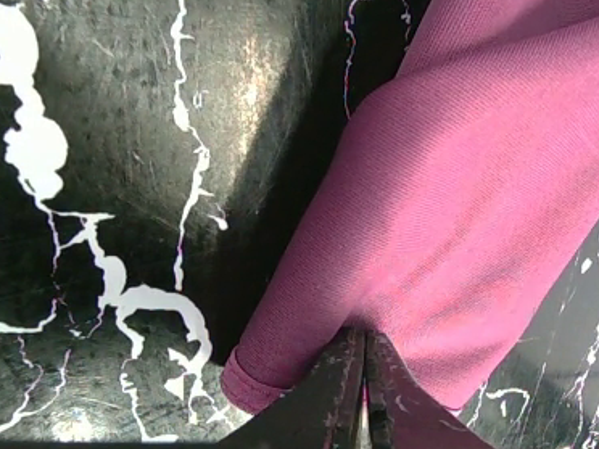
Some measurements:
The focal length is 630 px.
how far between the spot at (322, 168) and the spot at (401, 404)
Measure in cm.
5.6 centimeters
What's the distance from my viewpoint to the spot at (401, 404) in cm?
9.3 centimeters
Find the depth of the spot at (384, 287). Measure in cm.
13.5 centimeters
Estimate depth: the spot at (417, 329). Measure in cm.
14.9 centimeters
